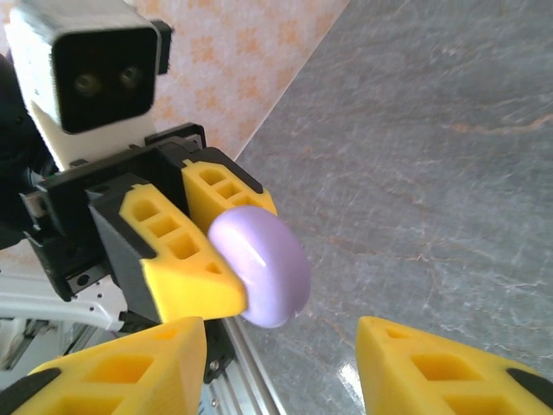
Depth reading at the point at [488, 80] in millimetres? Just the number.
399

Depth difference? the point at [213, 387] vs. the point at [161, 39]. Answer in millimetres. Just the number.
359

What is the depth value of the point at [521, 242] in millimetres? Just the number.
313

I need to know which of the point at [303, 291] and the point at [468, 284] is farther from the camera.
point at [468, 284]

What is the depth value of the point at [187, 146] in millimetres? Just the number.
167

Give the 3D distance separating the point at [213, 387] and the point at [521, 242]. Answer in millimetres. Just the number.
446

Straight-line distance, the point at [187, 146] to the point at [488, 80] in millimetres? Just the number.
393

